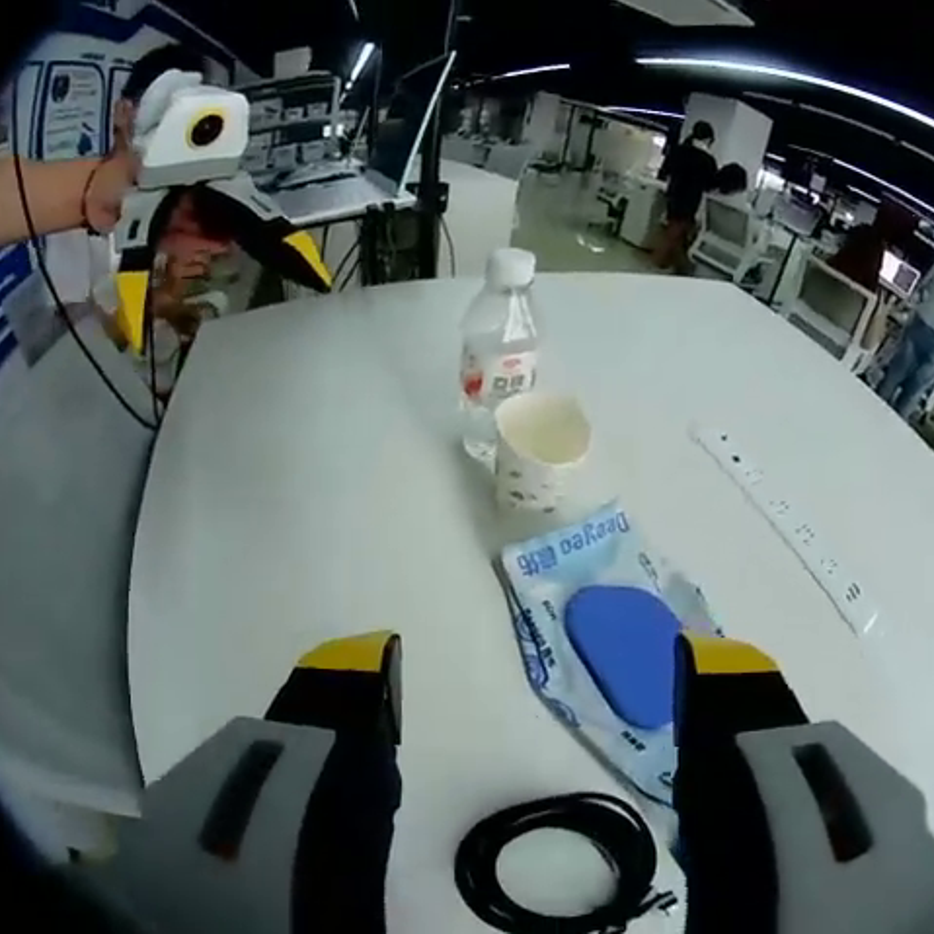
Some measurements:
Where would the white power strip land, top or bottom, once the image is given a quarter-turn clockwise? bottom
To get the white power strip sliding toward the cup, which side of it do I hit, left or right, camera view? right
